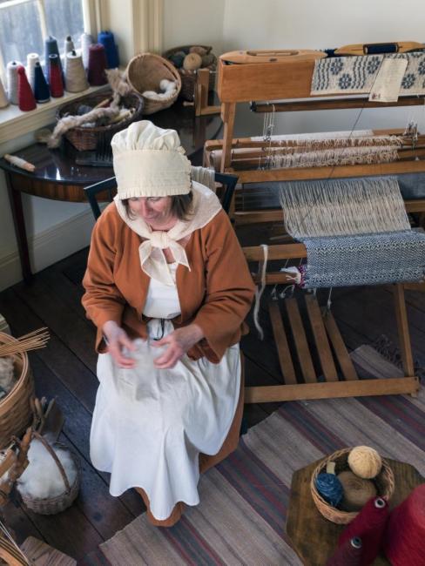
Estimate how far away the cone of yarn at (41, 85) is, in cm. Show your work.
Endpoints: (37, 61), (43, 103)
Physical size ≈ 17.9 cm
Size in the image = √((43 − 37)² + (103 − 61)²) = 42 px
Focal length ≈ 590 px
Distance = focal length × physical size / size in the image = 590 × 17.9 / 42 = 251.5 cm
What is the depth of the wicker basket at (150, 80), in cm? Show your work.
Endpoints: (141, 53), (169, 107)
Physical size ≈ 28.0 cm
Size in the image = √((169 − 141)² + (107 − 53)²) = 61 px
Distance = focal length × physical size / size in the image = 590 × 28.0 / 61 = 270.8 cm
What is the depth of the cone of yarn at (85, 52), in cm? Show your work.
Endpoints: (85, 32), (85, 68)
Physical size ≈ 16.1 cm
Size in the image = 68 − 32 = 36 px
Distance = focal length × physical size / size in the image = 590 × 16.1 / 36 = 263.9 cm
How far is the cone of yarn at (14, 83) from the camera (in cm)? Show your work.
Endpoints: (14, 61), (11, 104)
Physical size ≈ 17.9 cm
Size in the image = √((14 − 11)² + (104 − 61)²) = 43 px
Distance = focal length × physical size / size in the image = 590 × 17.9 / 43 = 245.6 cm
